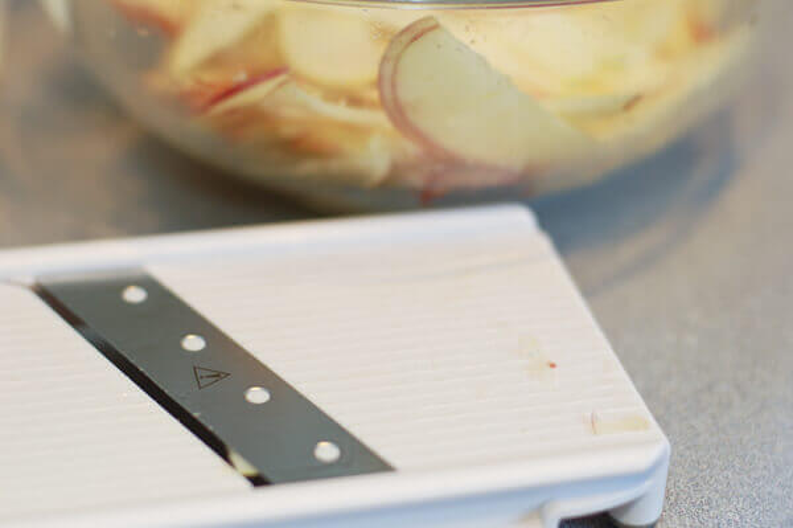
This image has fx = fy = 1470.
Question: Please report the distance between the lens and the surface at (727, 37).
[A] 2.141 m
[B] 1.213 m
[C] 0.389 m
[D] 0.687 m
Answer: C

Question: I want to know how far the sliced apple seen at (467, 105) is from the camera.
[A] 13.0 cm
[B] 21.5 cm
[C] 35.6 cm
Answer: C

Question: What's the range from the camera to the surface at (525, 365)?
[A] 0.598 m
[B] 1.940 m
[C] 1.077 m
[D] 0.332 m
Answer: D

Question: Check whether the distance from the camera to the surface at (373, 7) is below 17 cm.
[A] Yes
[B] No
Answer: B

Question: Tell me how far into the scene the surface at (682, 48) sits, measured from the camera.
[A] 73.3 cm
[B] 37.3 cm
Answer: B

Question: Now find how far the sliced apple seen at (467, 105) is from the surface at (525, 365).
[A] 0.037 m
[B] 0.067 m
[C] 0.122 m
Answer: B

